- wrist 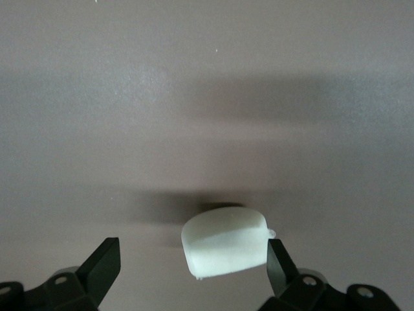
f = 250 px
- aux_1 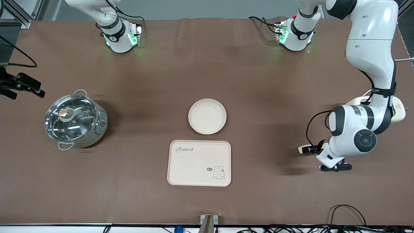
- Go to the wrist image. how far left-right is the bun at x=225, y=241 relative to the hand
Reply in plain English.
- To be in line with the bun at x=225, y=241, the fingertips should slide 2cm right.
